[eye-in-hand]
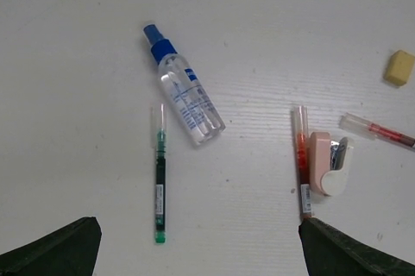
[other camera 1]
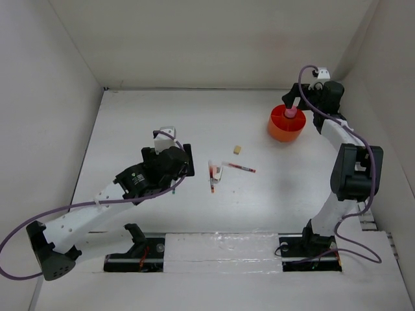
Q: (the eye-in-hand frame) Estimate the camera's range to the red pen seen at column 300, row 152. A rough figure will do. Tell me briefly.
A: 352 millimetres.
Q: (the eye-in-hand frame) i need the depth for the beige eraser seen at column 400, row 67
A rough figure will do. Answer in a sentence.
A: That's 365 millimetres.
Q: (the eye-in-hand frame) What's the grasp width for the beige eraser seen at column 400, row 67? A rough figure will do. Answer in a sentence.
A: I'd say 26 millimetres.
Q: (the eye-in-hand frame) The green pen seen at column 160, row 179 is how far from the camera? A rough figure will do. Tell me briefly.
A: Depth: 335 millimetres.
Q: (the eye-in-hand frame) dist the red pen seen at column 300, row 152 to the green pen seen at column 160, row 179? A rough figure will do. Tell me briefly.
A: Approximately 147 millimetres.
